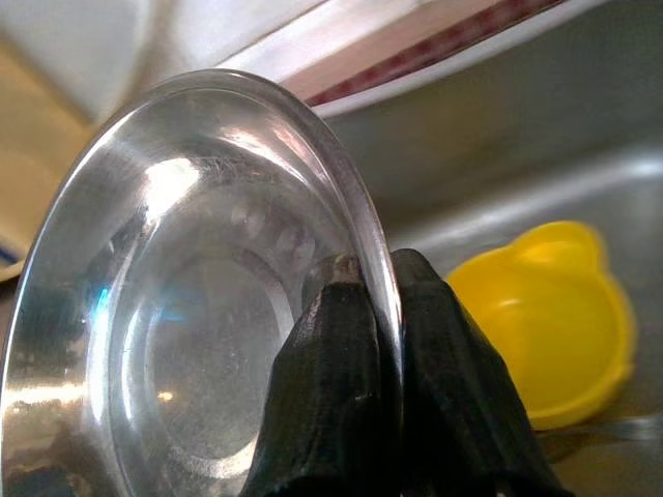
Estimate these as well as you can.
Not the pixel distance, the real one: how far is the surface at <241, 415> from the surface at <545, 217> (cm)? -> 27.5 cm
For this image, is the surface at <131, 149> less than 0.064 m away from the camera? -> no
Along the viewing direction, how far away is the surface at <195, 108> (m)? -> 0.128 m
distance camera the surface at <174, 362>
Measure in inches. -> 5.9 in
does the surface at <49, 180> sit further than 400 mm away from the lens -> no
